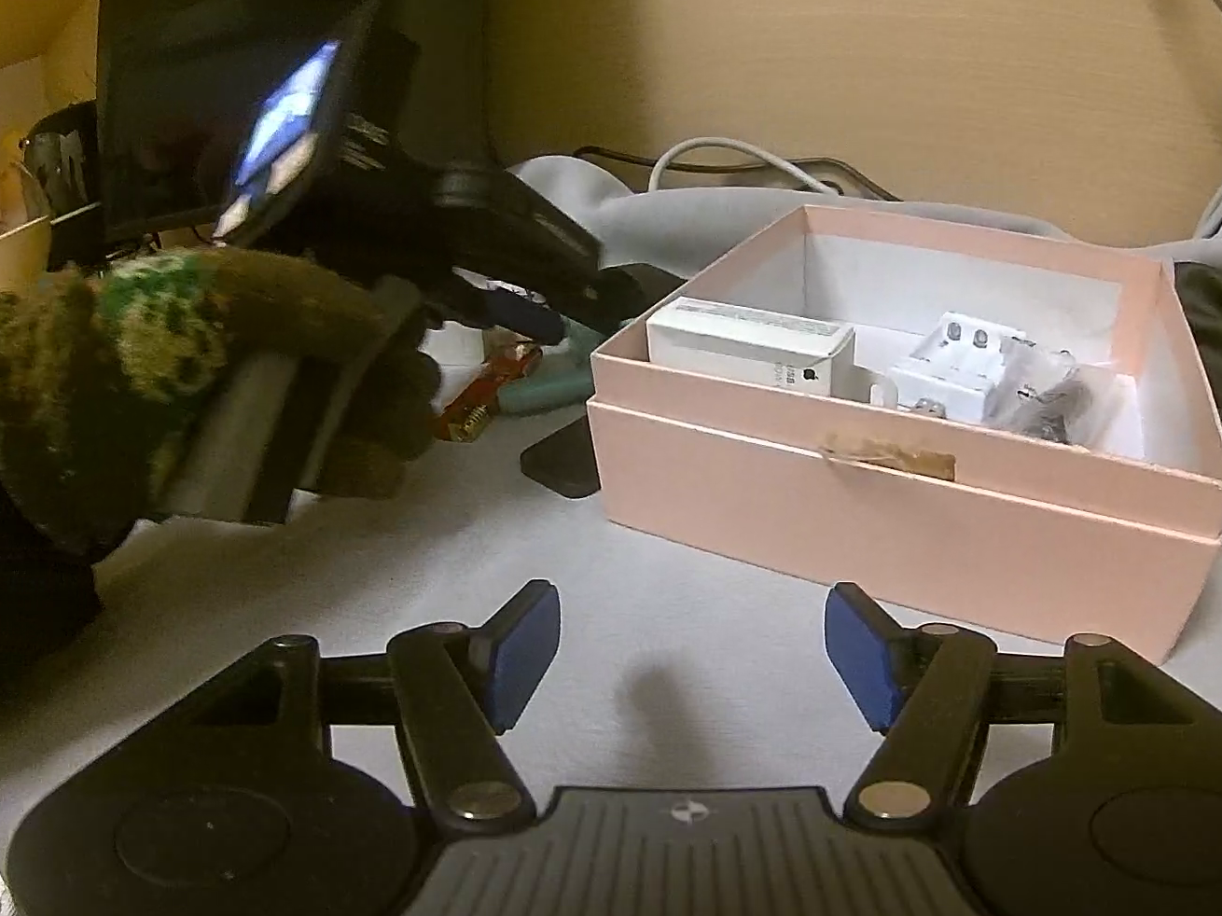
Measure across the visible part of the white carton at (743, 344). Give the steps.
Physical size ~ 7.1 cm
Endpoints: (648, 327), (854, 364)
Size in the image = sqrt((854 - 648)**2 + (364 - 327)**2) = 209 px
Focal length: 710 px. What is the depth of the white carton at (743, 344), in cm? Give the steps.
Distance = focal length * physical size / size in the image = 710 * 7.1 / 209 = 24.1 cm
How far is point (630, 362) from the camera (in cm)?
22.0
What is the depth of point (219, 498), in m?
0.181
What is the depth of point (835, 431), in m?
0.194
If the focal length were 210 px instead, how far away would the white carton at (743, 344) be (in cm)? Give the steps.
Distance = focal length * physical size / size in the image = 210 * 7.1 / 209 = 7.1 cm
